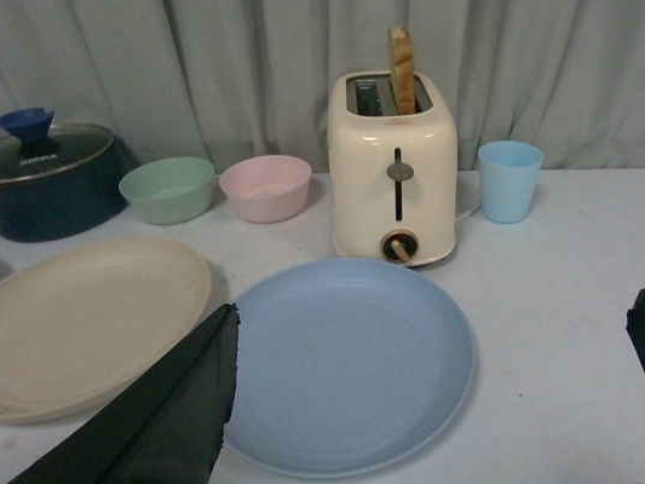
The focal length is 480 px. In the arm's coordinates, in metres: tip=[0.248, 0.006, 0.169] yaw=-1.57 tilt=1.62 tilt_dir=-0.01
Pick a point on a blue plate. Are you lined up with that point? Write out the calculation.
Blue plate: pixel (357, 347)
Where the gripper would land if it went straight down: below the image
Gap right in the image ≈ -0.031 m
Gap up in the image ≈ 0.239 m
Image right, in the arm's axes = (cos(yaw), sin(yaw)) = (cos(-1.57), sin(-1.57)) = (0.001, -1.000)
Image up, in the arm's axes = (-sin(yaw), cos(yaw)) = (1.000, 0.001)
Move = gap right × image right + gap up × image up = -0.031 × (0.001, -1.000) + 0.239 × (1.000, 0.001) = (0.239, 0.031) m
Goal = tip + move = (0.248, 0.006) + (0.239, 0.031) = (0.487, 0.037) m
Distance to move = √(0.239² + 0.031²) = 0.241 m
Lined up (within 0.02 m)? 0.241 ≥ 0.02, so no
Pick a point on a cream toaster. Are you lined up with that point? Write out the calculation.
Cream toaster: pixel (392, 160)
Where the gripper would land if it went straight down: below the image
Gap right in the image ≈ 0.005 m
Gap up in the image ≈ 0.334 m
Image right, in the arm's axes = (cos(yaw), sin(yaw)) = (cos(-1.57), sin(-1.57)) = (0.001, -1.000)
Image up, in the arm's axes = (-sin(yaw), cos(yaw)) = (1.000, 0.001)
Move = gap right × image right + gap up × image up = 0.005 × (0.001, -1.000) + 0.334 × (1.000, 0.001) = (0.334, -0.005) m
Goal = tip + move = (0.248, 0.006) + (0.334, -0.005) = (0.582, 0.001) m
Distance to move = √(0.334² + (-0.005)²) = 0.334 m
Lined up (within 0.02 m)? 0.334 ≥ 0.02, so no
